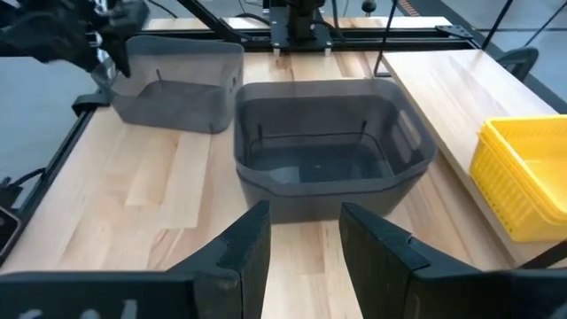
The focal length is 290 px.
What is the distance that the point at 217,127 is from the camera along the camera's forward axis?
0.429 m

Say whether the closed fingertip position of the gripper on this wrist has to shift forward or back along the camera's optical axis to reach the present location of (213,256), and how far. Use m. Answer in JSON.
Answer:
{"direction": "back", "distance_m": 0.046}

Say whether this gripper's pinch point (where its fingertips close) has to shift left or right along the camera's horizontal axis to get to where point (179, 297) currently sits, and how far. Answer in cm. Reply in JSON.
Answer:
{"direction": "left", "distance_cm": 2.3}

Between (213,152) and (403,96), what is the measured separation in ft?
0.864

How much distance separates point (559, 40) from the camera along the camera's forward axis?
8.544ft

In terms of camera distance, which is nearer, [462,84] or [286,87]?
[286,87]

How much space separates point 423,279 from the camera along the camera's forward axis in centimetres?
5.6

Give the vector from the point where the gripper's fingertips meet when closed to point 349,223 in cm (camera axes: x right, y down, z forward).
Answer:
(1.2, 0.2, -1.5)

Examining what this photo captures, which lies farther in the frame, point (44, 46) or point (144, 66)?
point (144, 66)

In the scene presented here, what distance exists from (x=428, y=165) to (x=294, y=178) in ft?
0.530

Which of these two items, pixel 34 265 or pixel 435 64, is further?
pixel 435 64

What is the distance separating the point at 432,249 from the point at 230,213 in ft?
0.964

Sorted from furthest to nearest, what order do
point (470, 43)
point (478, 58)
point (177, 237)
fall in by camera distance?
point (470, 43), point (478, 58), point (177, 237)

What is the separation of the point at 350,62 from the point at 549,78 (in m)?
2.497

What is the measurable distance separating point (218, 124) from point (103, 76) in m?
0.187

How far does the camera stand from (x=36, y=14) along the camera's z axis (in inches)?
11.62

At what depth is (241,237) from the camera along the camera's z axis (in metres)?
0.074

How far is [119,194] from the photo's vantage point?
35.7 centimetres

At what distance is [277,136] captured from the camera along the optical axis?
405mm

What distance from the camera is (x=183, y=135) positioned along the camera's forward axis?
433 millimetres

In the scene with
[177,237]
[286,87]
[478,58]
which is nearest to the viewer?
[177,237]

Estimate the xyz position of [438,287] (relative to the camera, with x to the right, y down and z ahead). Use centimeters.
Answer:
(2.9, 2.3, 5.1)

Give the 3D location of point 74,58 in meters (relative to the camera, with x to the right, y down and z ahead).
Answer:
(-0.249, -0.125, 0.343)

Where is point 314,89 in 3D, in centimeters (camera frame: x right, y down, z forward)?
(4.2, -9.2, 36.5)

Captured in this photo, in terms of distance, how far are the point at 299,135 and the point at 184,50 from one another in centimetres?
26.8

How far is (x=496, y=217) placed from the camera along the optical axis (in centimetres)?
29.3

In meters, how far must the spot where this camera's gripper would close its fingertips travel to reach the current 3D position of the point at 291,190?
0.169
